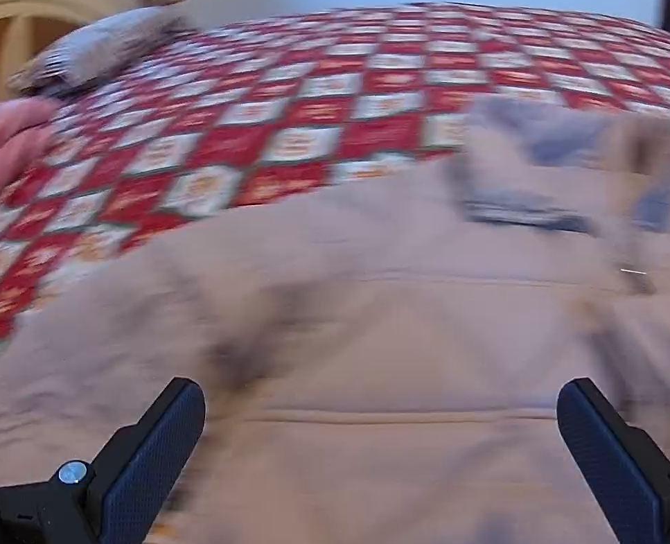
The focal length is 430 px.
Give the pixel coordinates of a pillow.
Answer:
(105,48)

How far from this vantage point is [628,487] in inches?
2.49

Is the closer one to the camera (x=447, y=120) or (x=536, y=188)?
(x=536, y=188)

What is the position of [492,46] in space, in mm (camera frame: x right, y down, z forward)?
(297, -438, 704)

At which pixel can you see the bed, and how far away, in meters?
[348,86], 0.606 meters

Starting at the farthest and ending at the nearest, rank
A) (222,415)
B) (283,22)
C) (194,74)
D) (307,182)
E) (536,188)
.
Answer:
(283,22), (194,74), (307,182), (536,188), (222,415)

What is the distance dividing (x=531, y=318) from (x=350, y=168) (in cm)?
27.3

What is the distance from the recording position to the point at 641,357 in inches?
7.09

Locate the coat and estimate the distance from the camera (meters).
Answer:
(410, 405), 0.186 meters

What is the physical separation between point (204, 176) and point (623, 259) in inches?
16.53

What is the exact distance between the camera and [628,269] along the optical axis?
239mm

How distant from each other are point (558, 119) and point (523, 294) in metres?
0.219

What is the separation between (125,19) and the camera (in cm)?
108.4

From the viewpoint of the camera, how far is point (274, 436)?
0.191 meters

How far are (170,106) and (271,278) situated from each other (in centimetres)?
59.1

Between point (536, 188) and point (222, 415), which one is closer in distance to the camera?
point (222, 415)

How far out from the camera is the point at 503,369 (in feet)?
0.622

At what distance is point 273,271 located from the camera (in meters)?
0.249

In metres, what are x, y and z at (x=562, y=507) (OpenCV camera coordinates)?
(0.090, 0.098, 0.137)

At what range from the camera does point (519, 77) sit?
55.8 cm
